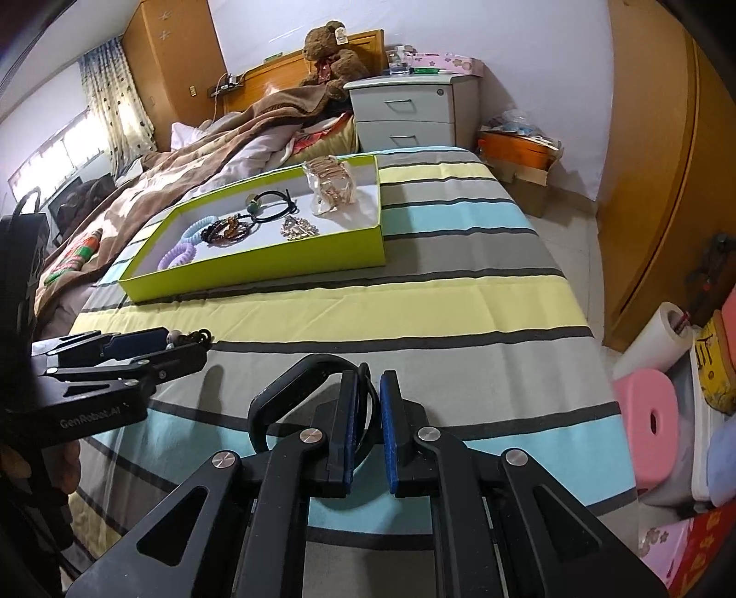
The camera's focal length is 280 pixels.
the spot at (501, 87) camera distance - 0.84 m.
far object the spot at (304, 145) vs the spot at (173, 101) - The spot at (173, 101).
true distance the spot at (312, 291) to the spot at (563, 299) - 0.17 m.
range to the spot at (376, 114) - 0.85 m.
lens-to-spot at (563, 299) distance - 0.15 m.
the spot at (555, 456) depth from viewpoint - 0.10 m.
